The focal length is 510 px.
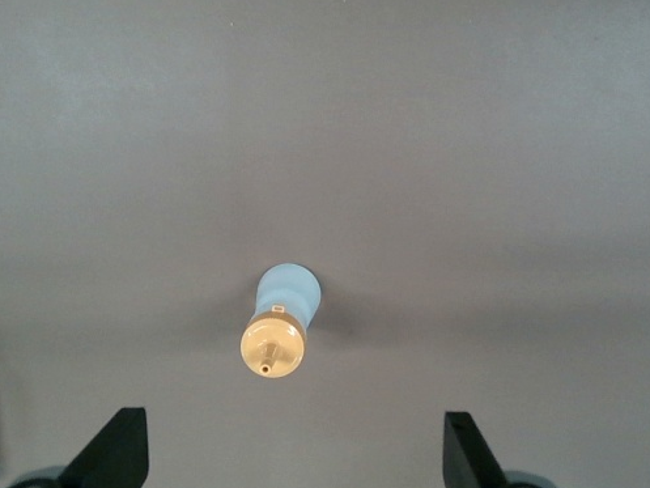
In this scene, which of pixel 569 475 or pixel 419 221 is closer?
pixel 419 221

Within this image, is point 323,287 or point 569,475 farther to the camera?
point 569,475

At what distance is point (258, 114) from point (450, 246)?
253 millimetres

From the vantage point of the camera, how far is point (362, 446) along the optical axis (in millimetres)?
609

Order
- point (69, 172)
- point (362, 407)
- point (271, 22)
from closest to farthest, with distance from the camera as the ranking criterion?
point (271, 22)
point (69, 172)
point (362, 407)

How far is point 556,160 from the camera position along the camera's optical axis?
0.535m

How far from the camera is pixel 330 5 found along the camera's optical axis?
0.512 m

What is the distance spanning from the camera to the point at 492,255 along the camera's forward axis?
55.8 centimetres

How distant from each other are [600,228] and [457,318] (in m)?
0.186

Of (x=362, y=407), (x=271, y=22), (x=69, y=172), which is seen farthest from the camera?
(x=362, y=407)

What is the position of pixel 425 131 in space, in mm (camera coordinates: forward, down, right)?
(534, -119, 107)

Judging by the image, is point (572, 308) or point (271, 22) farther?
point (572, 308)

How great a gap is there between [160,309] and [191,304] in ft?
0.122

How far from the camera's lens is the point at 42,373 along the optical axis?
60.2cm

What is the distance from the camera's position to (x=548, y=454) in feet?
1.982

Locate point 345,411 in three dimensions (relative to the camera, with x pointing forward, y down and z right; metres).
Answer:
(0.600, 0.198, 0.025)

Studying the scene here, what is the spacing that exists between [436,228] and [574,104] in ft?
0.637

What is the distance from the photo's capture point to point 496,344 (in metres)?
0.578

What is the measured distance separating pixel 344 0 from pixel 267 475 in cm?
55.0

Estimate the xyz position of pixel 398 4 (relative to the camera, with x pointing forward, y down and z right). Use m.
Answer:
(0.509, -0.244, 0.075)

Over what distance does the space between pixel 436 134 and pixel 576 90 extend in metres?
0.152

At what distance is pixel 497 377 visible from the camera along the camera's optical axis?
0.586 m

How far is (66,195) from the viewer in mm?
560
